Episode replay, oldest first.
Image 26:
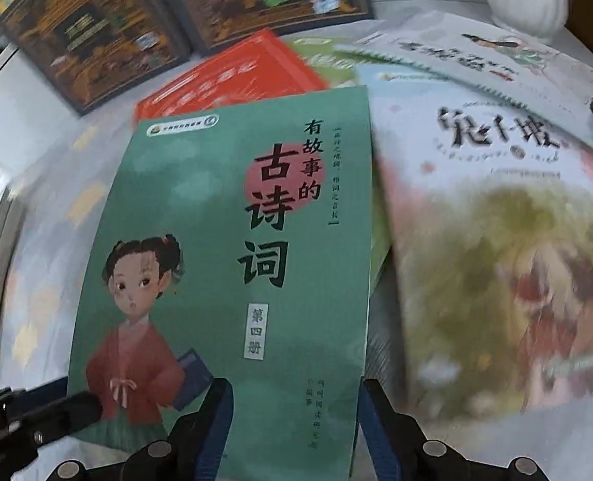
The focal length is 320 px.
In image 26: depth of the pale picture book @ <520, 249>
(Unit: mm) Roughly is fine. 128
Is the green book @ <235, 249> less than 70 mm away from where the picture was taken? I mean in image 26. no
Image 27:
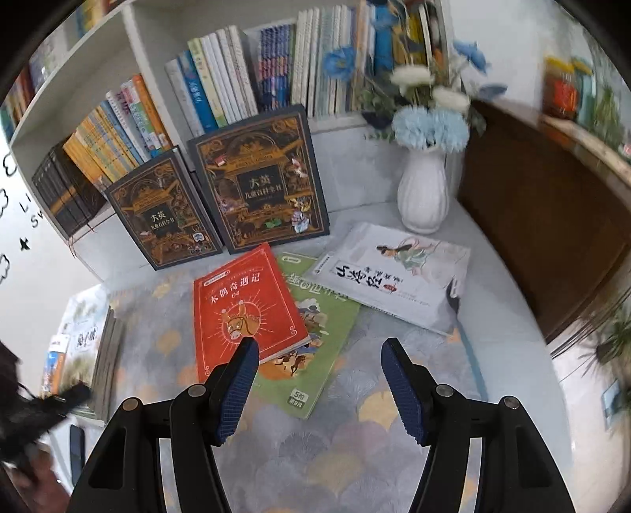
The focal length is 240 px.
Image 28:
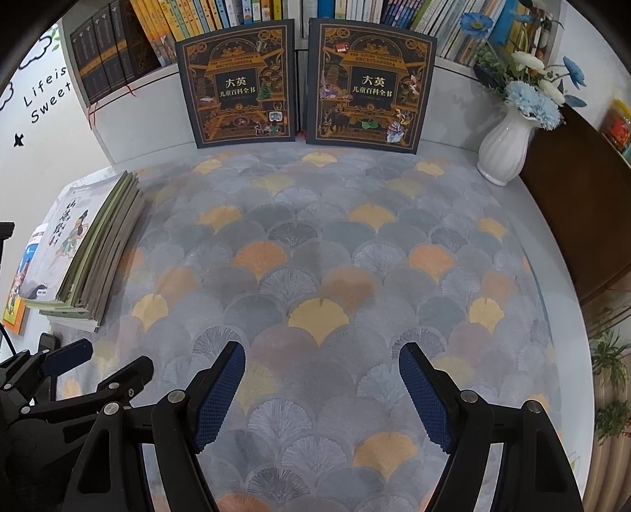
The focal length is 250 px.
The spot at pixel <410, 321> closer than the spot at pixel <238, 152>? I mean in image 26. yes
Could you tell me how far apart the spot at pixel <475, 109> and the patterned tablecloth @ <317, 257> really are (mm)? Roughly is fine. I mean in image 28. 442
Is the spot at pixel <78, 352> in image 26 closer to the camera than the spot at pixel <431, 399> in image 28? no
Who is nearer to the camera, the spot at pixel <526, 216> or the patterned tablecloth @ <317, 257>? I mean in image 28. patterned tablecloth @ <317, 257>
